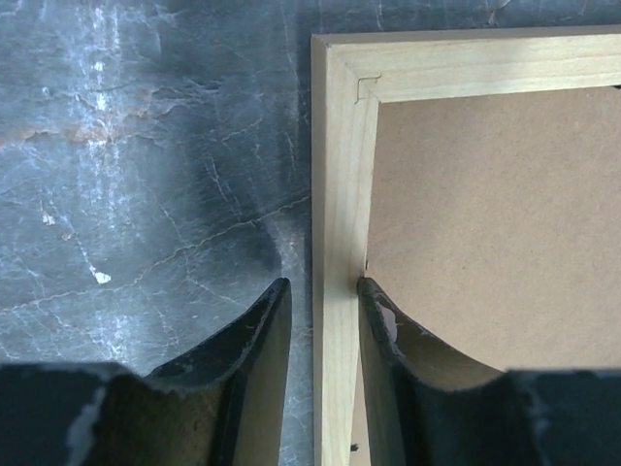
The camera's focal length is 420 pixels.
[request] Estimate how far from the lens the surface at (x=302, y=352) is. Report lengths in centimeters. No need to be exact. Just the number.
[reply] 18
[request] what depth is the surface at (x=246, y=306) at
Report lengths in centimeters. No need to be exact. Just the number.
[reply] 16
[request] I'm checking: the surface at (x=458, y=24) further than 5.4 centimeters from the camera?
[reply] Yes.
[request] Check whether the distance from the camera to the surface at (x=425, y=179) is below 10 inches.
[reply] Yes.
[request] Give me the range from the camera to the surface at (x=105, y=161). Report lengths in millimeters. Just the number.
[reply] 119
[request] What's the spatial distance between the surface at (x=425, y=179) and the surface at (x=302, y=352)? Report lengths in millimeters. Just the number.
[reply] 92
